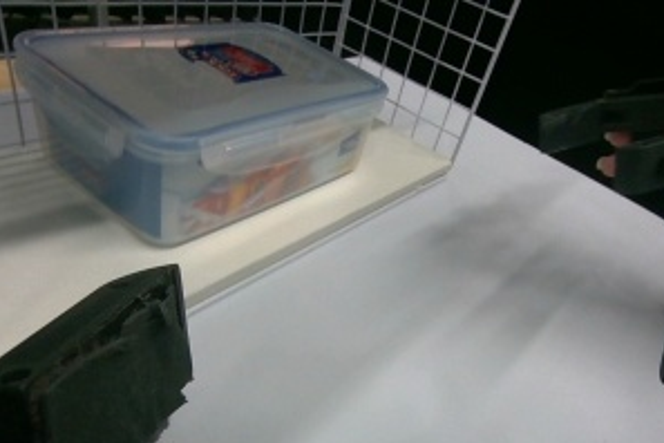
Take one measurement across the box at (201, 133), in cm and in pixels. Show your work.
Physical span ≈ 19.1 cm
Edges: (48, 140), (370, 126)
Apparent span = sqrt((370 - 48)^2 + (140 - 126)^2) = 322 px
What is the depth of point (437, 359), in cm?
27.3
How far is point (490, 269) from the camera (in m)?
0.355
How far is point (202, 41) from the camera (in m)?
0.301
